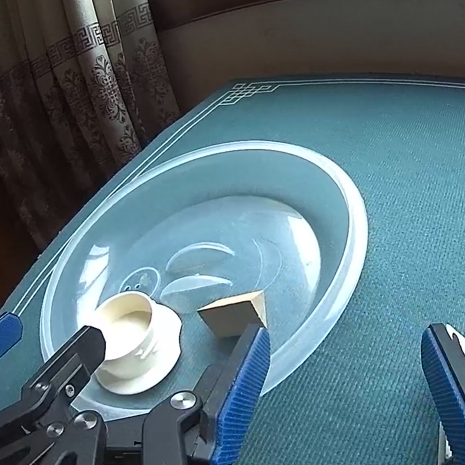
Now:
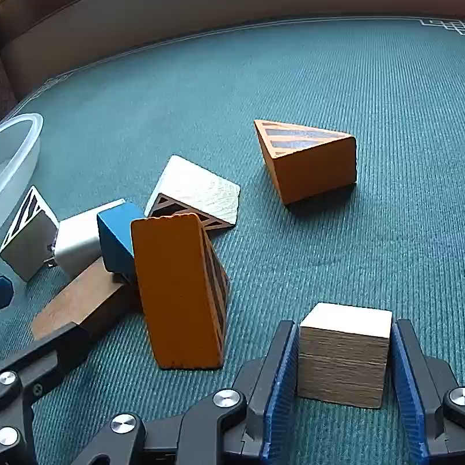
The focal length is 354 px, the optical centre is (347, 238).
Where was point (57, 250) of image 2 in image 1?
out of view
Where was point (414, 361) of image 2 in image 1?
on the gripper
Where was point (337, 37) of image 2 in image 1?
out of view
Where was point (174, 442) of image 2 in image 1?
on the gripper
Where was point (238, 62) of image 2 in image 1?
out of view
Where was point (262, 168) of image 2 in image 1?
out of view
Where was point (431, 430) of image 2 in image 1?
on the gripper
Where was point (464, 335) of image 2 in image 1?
out of view
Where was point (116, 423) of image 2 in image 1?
on the gripper
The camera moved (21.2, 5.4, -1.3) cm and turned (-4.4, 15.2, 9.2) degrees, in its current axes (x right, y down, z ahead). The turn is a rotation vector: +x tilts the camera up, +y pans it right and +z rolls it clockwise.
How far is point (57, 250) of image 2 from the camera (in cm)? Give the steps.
In image 1: out of view, so can't triangulate
Depth by eye ≈ 13.3 cm
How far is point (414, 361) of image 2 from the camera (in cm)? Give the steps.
In image 1: it moves with the camera, so can't triangulate
Depth by eye ≈ 9.4 cm
